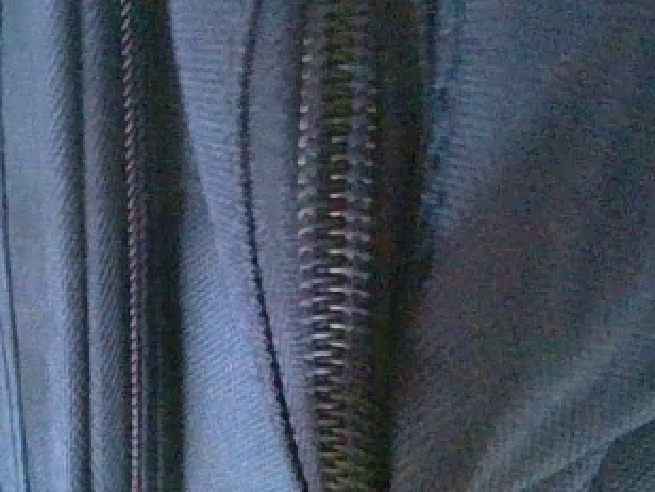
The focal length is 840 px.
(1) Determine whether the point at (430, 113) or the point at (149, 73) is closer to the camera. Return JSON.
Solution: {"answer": "point at (430, 113)"}
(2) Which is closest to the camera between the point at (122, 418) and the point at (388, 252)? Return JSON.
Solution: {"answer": "point at (388, 252)"}
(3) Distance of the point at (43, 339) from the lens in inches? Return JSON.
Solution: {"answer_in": 4.8}
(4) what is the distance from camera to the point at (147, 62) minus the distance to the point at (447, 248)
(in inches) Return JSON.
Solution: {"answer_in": 1.2}
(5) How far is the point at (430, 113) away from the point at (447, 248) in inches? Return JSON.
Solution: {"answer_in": 0.5}
